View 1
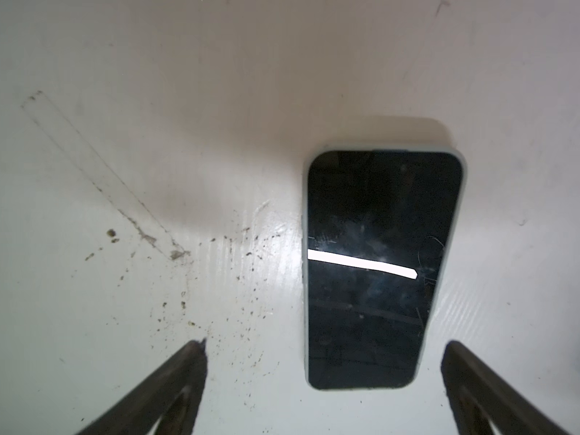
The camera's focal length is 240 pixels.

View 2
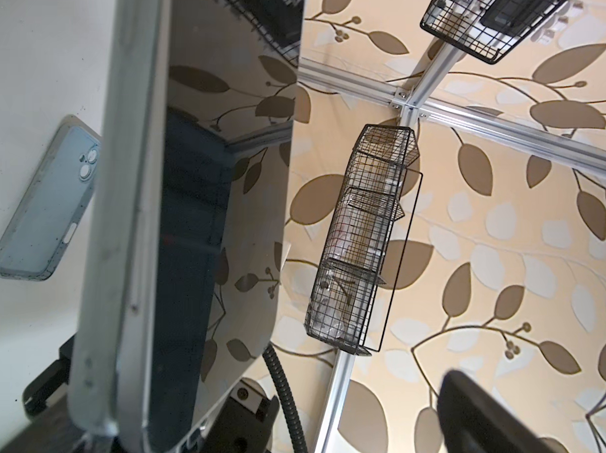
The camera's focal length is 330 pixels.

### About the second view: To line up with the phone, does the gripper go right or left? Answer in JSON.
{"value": "left"}

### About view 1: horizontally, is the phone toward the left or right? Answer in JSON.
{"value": "right"}

